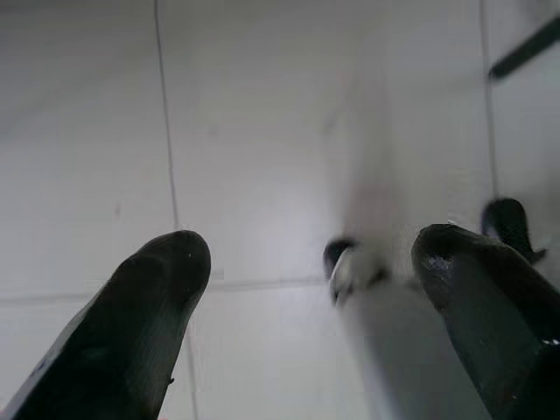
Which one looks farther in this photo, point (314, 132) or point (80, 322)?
point (314, 132)

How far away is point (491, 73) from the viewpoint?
58.0cm

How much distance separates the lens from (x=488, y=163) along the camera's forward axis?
593 millimetres

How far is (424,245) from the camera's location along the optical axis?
95mm

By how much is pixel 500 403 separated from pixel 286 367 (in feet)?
1.987

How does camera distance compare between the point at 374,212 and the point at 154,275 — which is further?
the point at 374,212

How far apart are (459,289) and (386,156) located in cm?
54.5

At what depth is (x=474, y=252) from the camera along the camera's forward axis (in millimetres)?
78

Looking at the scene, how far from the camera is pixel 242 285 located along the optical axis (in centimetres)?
62.3

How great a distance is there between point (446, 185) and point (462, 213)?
0.180 ft

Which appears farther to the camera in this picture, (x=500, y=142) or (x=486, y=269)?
(x=500, y=142)

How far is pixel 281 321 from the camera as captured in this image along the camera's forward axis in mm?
621

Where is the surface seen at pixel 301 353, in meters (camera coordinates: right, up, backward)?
(0.032, -0.252, -0.620)

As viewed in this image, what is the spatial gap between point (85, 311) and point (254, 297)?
57.3cm

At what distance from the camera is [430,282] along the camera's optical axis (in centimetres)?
9.3

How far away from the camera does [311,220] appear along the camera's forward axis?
23.98 inches

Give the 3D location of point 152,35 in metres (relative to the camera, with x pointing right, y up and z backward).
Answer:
(-0.242, 0.322, -0.656)
